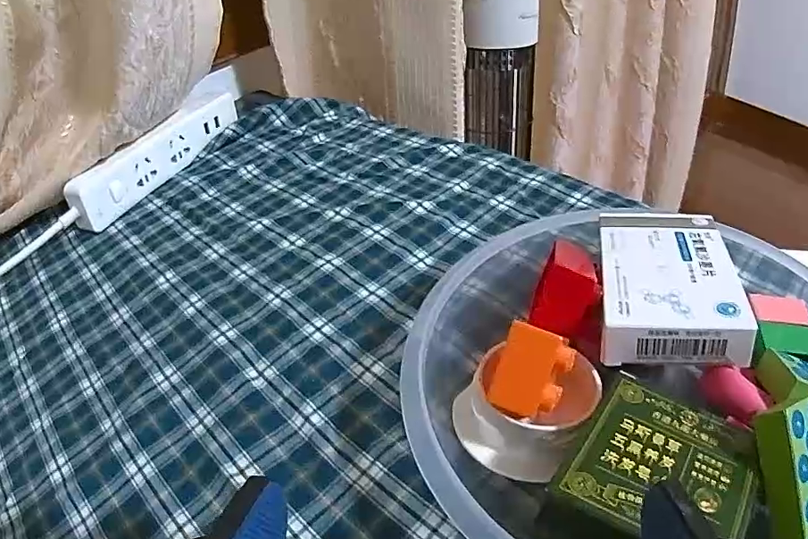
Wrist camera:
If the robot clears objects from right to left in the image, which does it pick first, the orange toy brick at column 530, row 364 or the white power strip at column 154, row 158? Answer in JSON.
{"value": "the orange toy brick"}
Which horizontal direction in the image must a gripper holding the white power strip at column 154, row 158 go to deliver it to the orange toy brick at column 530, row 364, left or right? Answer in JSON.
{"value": "right"}
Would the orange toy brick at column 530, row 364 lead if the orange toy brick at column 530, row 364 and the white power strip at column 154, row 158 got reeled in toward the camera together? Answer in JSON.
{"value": "yes"}
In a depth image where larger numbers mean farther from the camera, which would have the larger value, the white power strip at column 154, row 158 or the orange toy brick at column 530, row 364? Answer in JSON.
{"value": "the white power strip"}
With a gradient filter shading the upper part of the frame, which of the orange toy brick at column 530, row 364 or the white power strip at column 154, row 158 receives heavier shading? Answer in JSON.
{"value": "the white power strip"}
